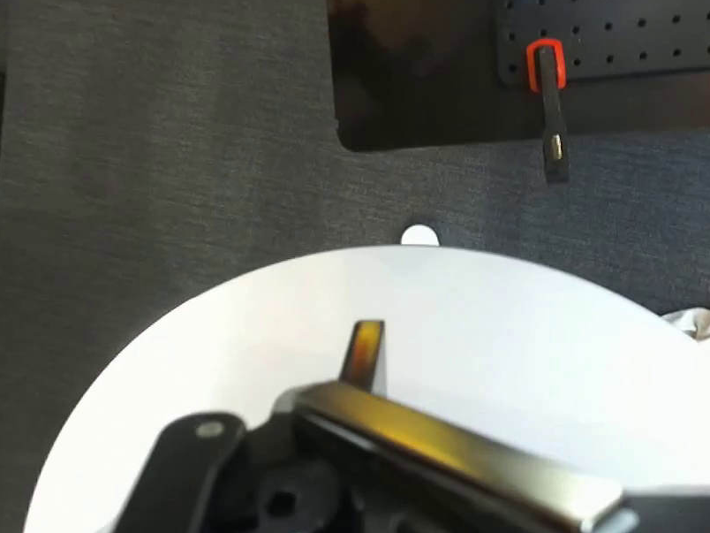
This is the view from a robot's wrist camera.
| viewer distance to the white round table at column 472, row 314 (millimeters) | 637 |
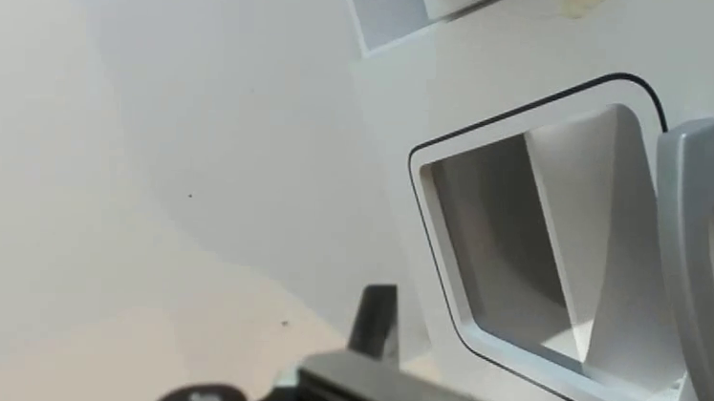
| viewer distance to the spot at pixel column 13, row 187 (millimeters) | 427 |
